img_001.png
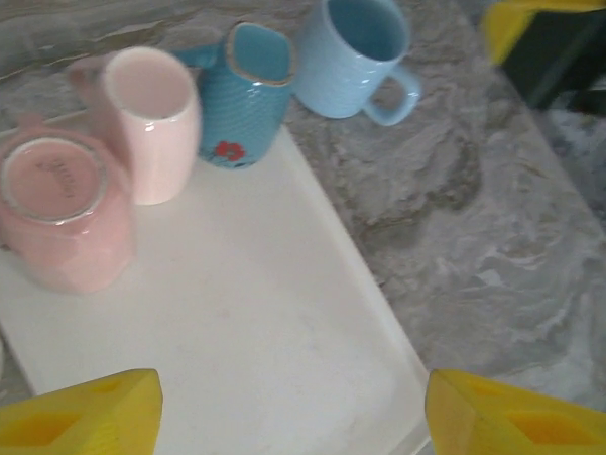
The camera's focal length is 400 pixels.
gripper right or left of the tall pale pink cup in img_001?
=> Right
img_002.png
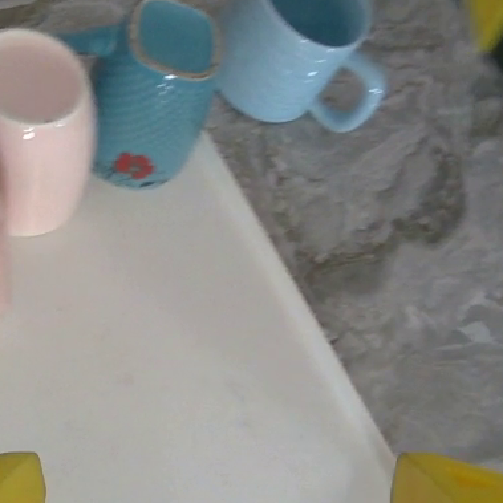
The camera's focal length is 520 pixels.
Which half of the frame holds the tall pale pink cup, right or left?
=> Left
